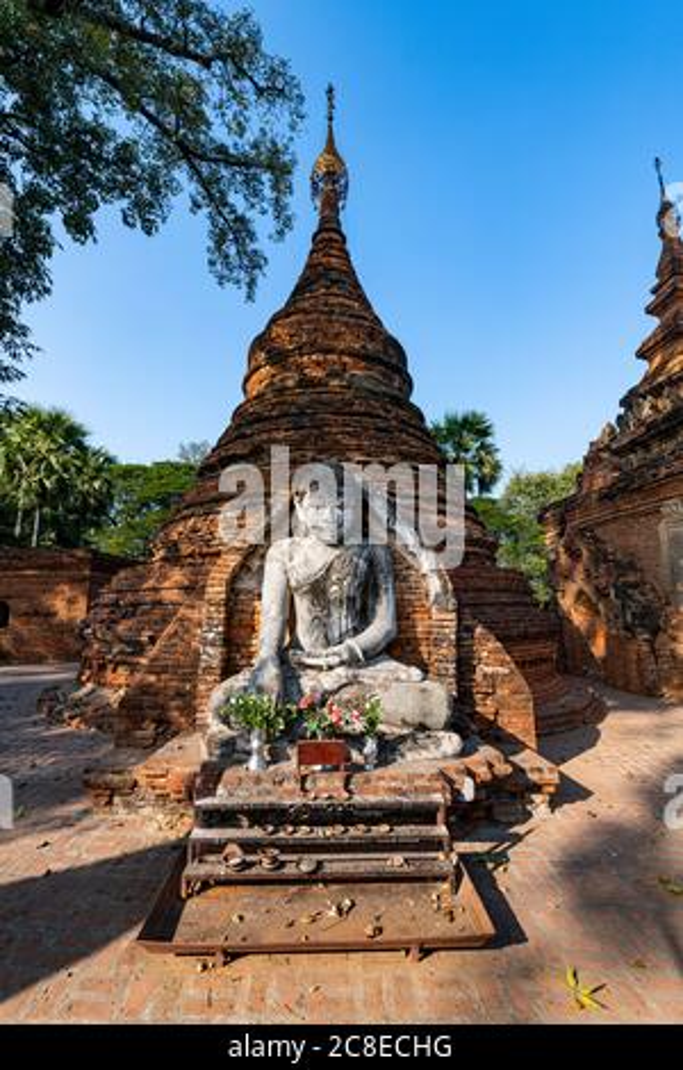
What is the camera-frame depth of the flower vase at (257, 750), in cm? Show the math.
Opposite edges: (259, 729), (256, 772)
True size across the view ≈ 33.4 cm
Size in the image = √((259 - 256)² + (772 - 729)²) = 43 px
Focal length ≈ 530 px
Depth = focal length × true size / size in the image = 530 × 33.4 / 43 = 411.7 cm
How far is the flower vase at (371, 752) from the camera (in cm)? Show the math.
Opposite edges: (370, 734), (370, 770)
True size across the view ≈ 28.3 cm
Size in the image = 770 - 734 = 36 px
Depth = focal length × true size / size in the image = 530 × 28.3 / 36 = 416.6 cm
